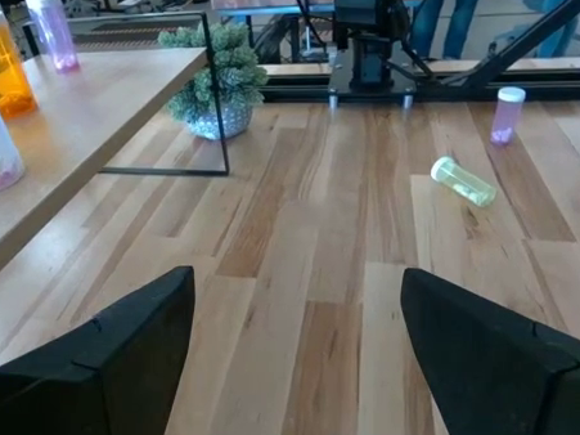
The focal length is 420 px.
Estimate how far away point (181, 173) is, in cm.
50.7
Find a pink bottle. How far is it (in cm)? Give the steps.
Position in the image: (511, 94)
Edges: (503, 145), (513, 88)
Span in the image = sqrt((513 - 503)^2 + (145 - 88)^2) = 58 px
True span ≈ 6.6 cm
Distance from the camera = focal length * true span / span in the image = 420 * 6.6 / 58 = 47.8 cm
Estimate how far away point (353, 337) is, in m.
0.299
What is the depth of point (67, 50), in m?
0.384
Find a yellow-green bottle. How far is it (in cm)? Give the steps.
Position in the image: (470, 187)
Edges: (435, 163), (491, 201)
Span in the image = sqrt((491 - 435)^2 + (201 - 163)^2) = 68 px
True span ≈ 6.6 cm
Distance from the camera = focal length * true span / span in the image = 420 * 6.6 / 68 = 40.8 cm
